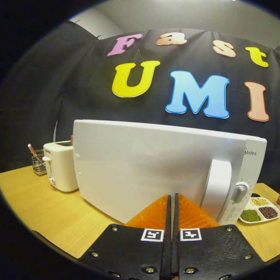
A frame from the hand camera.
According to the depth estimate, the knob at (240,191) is 14.2 centimeters from the camera.
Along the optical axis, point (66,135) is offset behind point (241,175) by 71.8 centimeters.
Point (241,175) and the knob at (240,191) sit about 3.3 centimeters from each other.
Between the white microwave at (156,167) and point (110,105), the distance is 69.2 centimeters.
